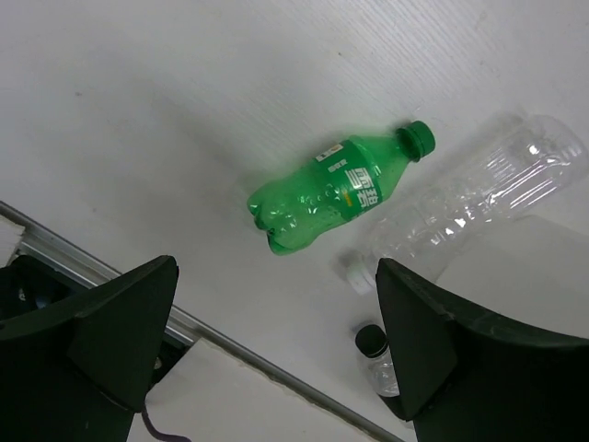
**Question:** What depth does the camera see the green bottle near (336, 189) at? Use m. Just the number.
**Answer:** 0.28

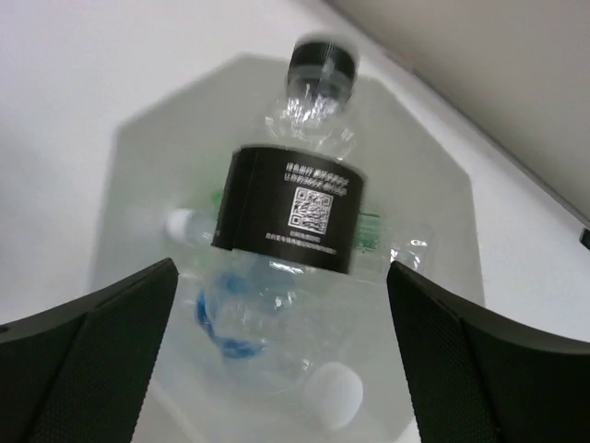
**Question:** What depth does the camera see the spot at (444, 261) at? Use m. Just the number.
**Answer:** 0.24

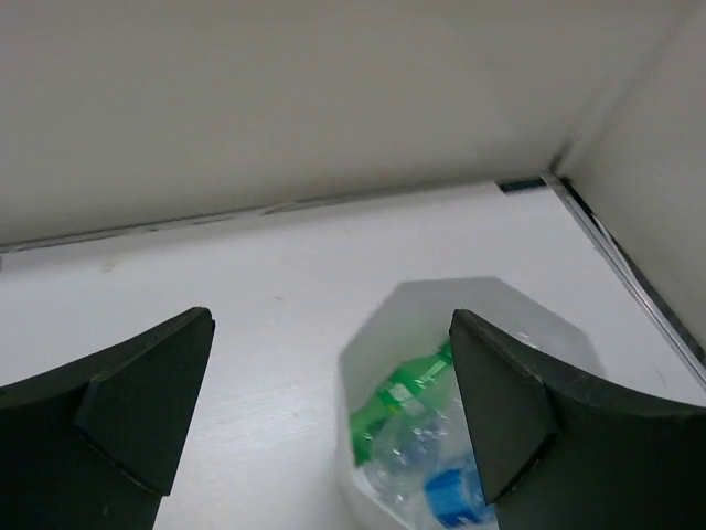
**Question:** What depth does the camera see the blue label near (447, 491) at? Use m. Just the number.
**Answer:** 0.36

